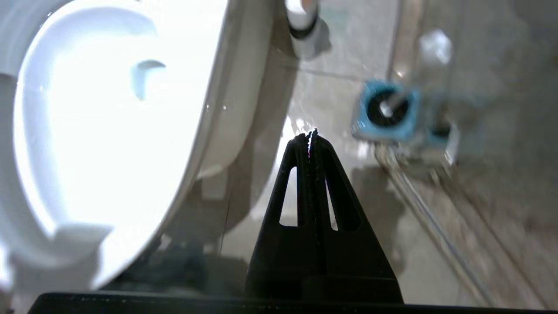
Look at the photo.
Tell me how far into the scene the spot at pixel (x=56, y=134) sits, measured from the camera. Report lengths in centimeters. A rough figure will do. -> 45 cm
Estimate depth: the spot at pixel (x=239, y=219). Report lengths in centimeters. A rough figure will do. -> 77 cm
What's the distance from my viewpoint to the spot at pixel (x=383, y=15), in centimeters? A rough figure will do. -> 71 cm
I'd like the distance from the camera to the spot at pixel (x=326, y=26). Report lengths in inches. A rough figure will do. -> 29 in
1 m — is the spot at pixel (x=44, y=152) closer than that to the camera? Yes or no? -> yes
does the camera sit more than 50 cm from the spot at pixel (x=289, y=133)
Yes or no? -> yes
